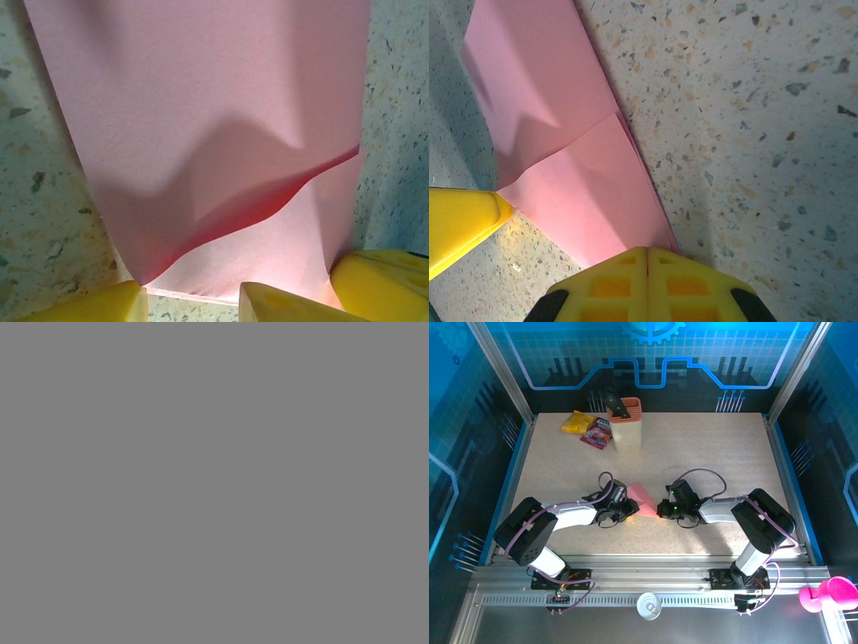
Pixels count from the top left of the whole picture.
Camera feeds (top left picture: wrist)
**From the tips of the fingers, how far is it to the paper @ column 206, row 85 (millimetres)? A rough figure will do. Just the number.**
55

